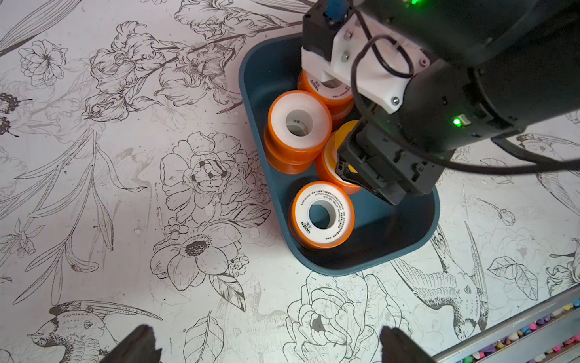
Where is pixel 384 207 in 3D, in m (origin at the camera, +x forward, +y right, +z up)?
(0.332, 0.113, -0.030)

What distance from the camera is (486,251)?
34.3 cm

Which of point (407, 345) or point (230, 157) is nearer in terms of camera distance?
point (407, 345)

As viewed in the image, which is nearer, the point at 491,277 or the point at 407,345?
the point at 407,345

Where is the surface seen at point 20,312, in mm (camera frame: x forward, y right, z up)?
(240, -267, -122)

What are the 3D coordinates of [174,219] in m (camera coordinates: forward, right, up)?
(0.291, -0.131, -0.040)

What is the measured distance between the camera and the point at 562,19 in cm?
12.2

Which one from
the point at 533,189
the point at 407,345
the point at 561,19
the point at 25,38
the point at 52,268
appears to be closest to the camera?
the point at 407,345

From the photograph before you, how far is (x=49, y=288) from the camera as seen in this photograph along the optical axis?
0.251m

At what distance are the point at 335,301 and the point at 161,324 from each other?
7.29 inches

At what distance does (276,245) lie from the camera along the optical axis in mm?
302

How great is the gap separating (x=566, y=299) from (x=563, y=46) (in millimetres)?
361

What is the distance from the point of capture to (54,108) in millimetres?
304

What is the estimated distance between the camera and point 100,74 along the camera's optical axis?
32.6 centimetres

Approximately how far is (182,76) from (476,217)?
0.412 meters

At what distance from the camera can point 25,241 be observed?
25.9 centimetres

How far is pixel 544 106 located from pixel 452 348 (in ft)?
0.882

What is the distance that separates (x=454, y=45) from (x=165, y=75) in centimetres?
32.2

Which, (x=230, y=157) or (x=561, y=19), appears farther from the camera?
(x=230, y=157)

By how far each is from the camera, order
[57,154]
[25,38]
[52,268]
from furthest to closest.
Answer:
[25,38]
[57,154]
[52,268]

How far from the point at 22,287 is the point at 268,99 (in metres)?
0.331

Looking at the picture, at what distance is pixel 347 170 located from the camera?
0.772ft

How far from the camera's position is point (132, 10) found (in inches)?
14.17
